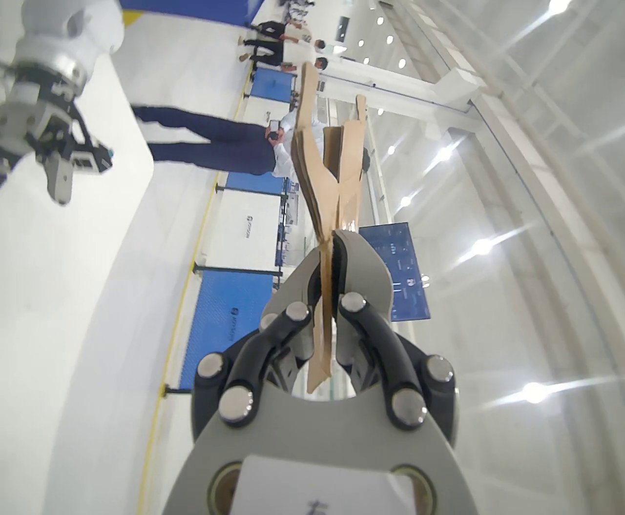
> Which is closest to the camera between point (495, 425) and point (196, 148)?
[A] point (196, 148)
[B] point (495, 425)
A
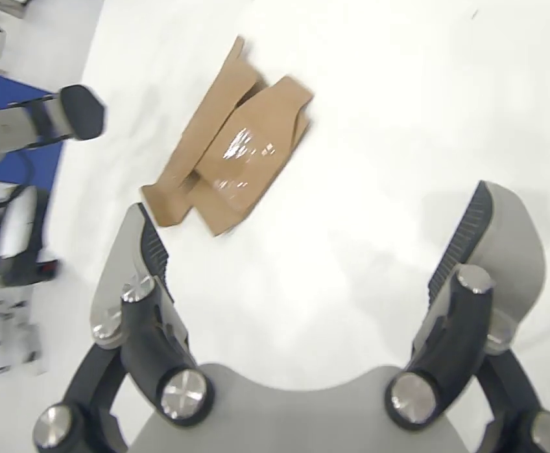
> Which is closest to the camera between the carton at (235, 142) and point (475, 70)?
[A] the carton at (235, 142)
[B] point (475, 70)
B
